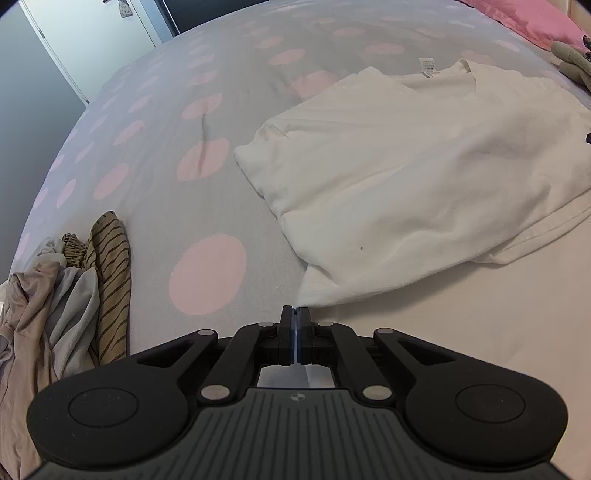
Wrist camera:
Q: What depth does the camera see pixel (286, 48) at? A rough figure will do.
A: about 450 mm
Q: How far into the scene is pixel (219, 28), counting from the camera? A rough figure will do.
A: about 726 mm
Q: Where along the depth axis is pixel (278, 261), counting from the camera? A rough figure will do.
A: about 208 mm
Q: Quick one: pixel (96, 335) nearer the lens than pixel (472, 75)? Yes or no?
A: yes
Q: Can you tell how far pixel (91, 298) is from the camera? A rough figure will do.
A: about 194 mm
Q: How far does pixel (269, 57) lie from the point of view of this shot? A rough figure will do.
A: about 434 mm
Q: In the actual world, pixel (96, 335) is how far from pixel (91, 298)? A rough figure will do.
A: about 34 mm
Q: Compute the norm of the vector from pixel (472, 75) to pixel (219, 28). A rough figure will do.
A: about 867 mm
